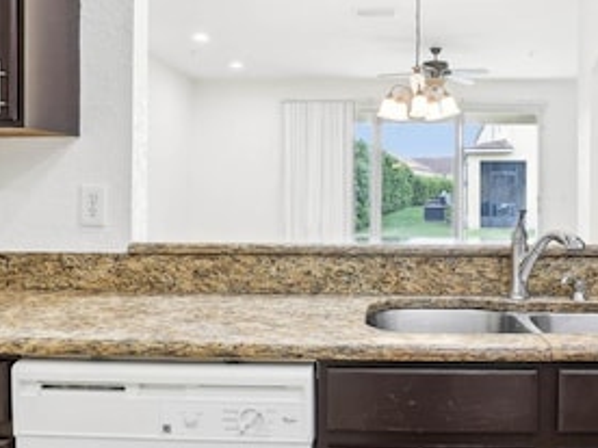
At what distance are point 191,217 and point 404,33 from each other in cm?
366

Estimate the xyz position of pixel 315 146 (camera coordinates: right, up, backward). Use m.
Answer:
(0.19, 0.85, -8.72)

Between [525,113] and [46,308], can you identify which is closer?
[46,308]

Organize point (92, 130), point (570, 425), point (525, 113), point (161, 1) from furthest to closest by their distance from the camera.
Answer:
1. point (525, 113)
2. point (161, 1)
3. point (92, 130)
4. point (570, 425)

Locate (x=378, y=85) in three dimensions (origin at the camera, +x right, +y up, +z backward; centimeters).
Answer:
(88, 152, -870)

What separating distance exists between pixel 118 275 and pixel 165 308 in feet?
1.24

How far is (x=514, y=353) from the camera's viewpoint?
159cm

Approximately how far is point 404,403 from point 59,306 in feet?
3.19

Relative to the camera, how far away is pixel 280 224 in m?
8.88

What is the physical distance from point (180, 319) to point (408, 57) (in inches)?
228

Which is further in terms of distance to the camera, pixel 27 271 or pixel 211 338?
pixel 27 271

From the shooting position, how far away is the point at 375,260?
2.31 m

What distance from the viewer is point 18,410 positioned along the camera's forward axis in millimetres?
1734

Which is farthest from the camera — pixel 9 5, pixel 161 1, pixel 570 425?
pixel 161 1

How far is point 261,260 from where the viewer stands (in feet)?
7.74

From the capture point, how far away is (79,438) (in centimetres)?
172

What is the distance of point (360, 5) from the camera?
545cm

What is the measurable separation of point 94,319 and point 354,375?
65cm

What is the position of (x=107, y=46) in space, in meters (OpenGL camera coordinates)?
(-0.55, 0.52, -2.40)

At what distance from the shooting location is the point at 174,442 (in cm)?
169

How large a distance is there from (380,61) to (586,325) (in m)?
5.76

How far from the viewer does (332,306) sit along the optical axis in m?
2.12

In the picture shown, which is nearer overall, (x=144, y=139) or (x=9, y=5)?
(x=9, y=5)
